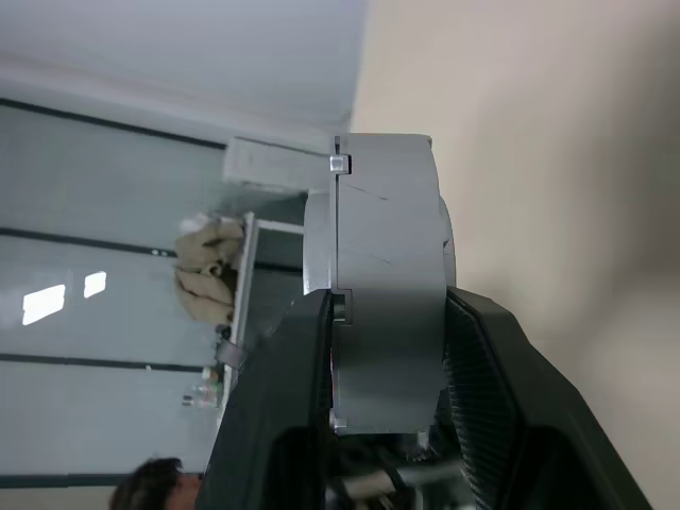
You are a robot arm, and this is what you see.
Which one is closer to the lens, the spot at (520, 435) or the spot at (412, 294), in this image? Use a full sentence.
Measured from the camera, the closer of the spot at (520, 435) and the spot at (412, 294) is the spot at (520, 435).
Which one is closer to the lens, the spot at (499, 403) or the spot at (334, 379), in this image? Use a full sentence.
Measured from the camera, the closer of the spot at (499, 403) and the spot at (334, 379) is the spot at (499, 403).
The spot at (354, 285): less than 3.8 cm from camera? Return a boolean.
false
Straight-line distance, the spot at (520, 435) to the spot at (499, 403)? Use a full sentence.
The spot at (520, 435) and the spot at (499, 403) are 0.5 cm apart.
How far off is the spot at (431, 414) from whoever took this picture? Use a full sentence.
The estimated depth of the spot at (431, 414) from the camera is 9.7 cm.
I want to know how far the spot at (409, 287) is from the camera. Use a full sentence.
The spot at (409, 287) has a depth from the camera of 8.8 cm.
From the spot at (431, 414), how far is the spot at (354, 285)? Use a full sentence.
Measured in 3D, the distance from the spot at (431, 414) to the spot at (354, 285) is 3.7 cm.
